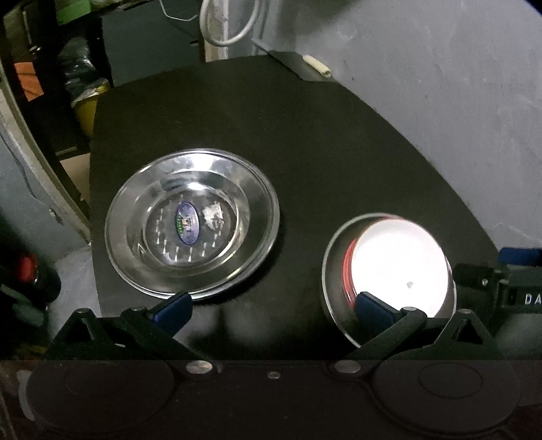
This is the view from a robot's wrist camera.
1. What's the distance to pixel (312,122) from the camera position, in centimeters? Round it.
around 36 cm
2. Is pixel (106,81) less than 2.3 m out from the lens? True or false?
true
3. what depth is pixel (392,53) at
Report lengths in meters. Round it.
around 0.32 m
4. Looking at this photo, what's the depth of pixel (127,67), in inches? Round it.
around 32 in
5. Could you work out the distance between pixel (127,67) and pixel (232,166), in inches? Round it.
around 42 in
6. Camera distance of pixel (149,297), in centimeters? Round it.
around 20 cm
